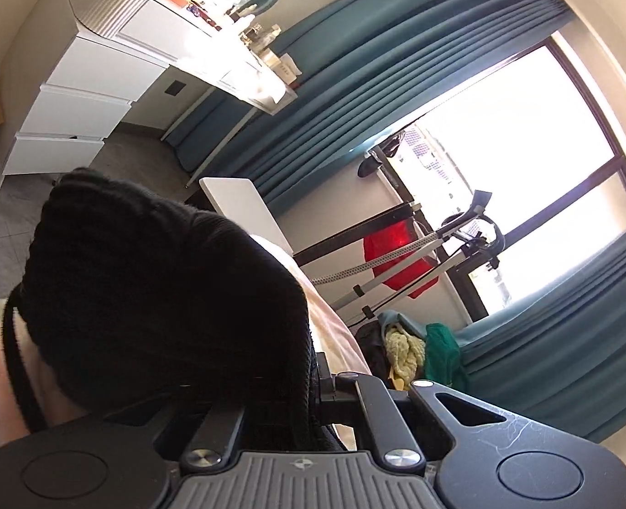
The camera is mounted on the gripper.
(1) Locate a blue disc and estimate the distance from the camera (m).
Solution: This image doesn't seem to have a blue disc in it.
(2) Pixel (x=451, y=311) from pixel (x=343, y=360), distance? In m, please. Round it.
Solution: 1.4 metres
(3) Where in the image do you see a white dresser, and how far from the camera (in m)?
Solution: (x=86, y=74), 0.7 metres
